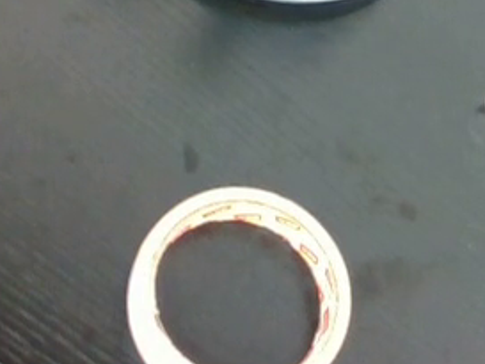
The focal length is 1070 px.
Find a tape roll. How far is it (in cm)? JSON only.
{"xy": [262, 208], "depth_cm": 47.3}
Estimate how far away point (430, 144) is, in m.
0.540
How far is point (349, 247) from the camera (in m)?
0.500
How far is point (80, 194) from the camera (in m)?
0.463
